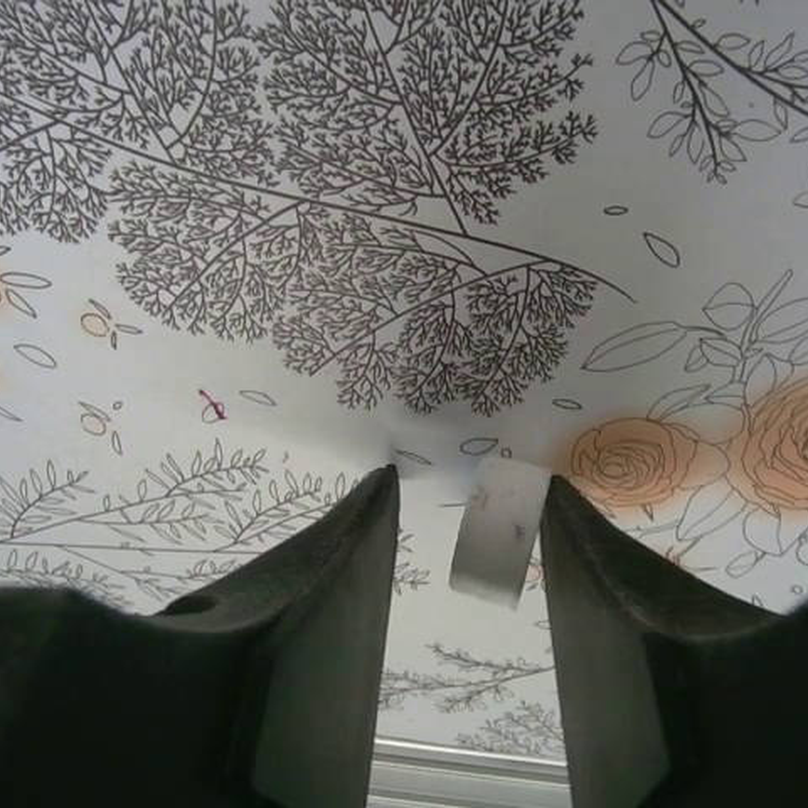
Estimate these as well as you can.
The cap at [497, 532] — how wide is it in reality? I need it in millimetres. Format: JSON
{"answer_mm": 15}
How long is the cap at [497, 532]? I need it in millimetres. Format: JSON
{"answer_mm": 29}
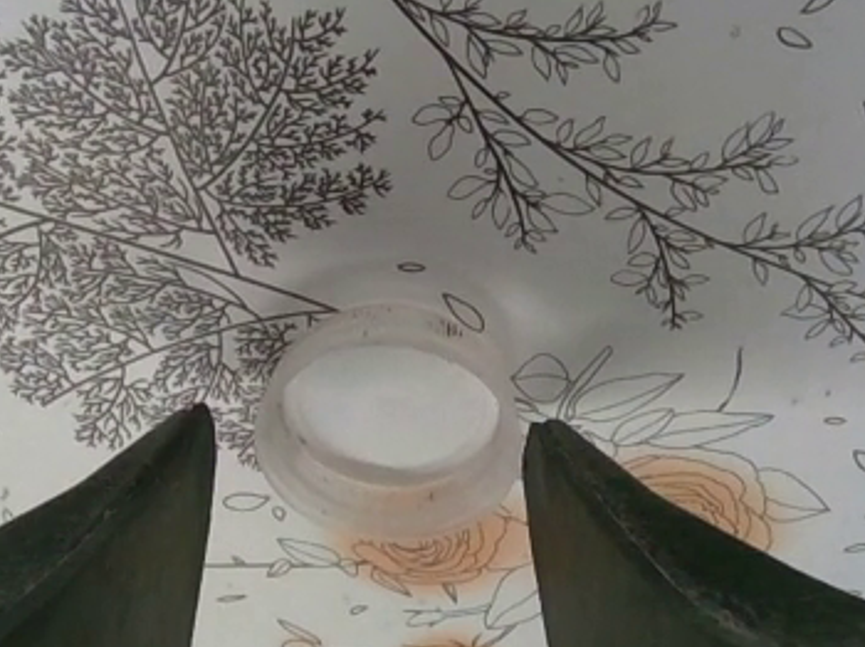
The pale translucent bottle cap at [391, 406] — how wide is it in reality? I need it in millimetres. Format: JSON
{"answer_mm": 42}
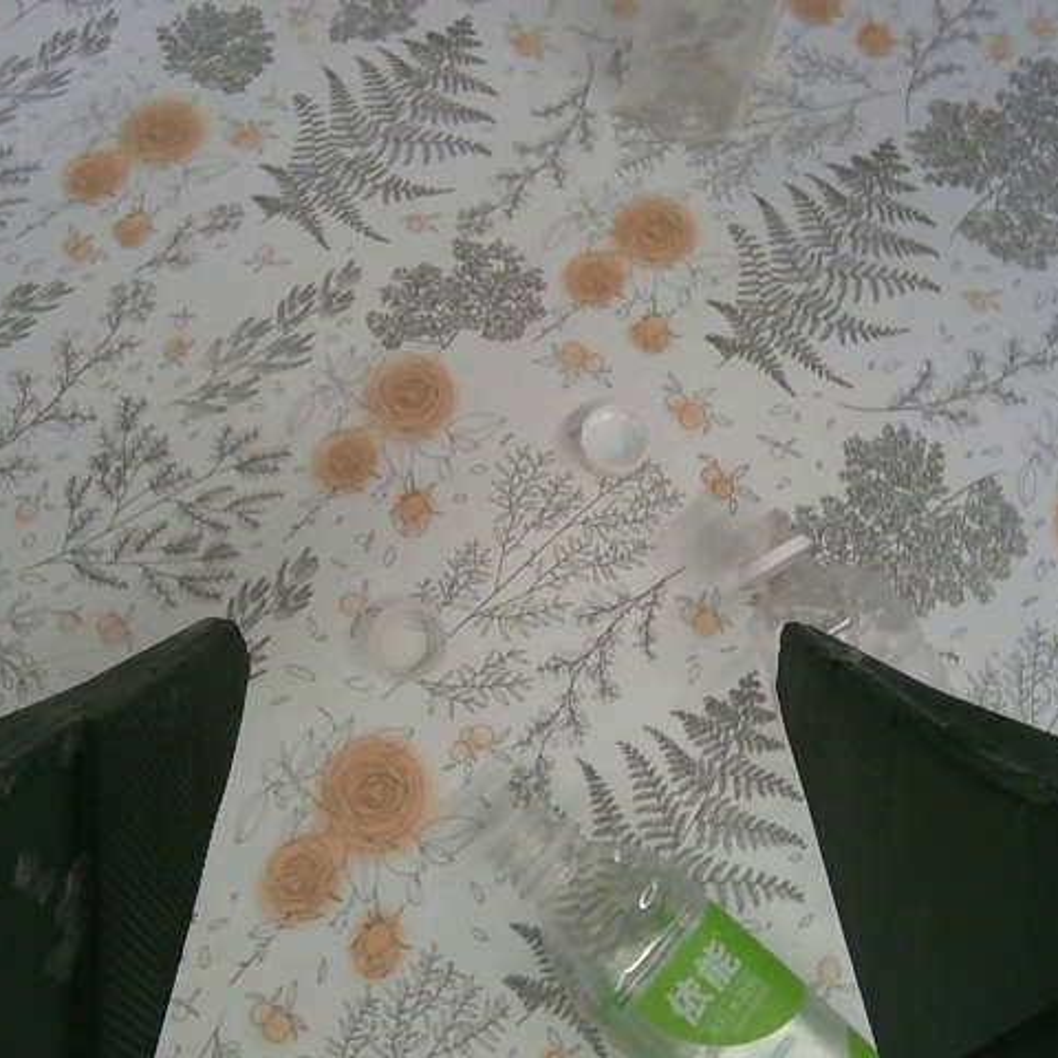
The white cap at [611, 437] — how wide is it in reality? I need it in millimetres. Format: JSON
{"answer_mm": 30}
